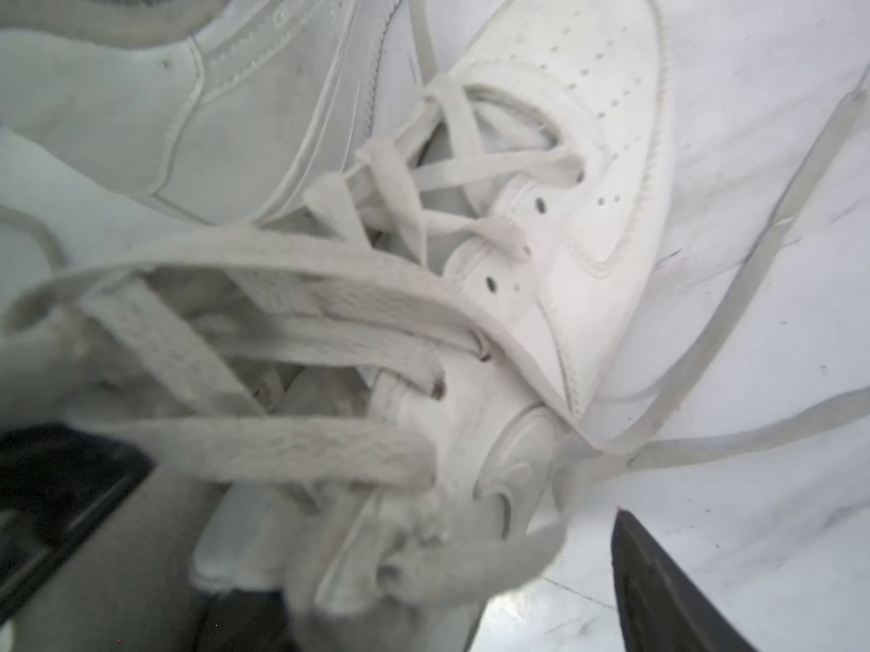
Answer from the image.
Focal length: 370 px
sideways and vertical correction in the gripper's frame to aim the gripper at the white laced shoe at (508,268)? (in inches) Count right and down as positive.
(0.2, -2.4)
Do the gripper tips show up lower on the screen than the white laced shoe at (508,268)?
Yes
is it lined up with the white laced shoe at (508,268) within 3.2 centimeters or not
No
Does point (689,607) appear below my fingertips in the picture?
Yes
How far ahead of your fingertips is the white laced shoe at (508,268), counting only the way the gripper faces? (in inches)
0.9
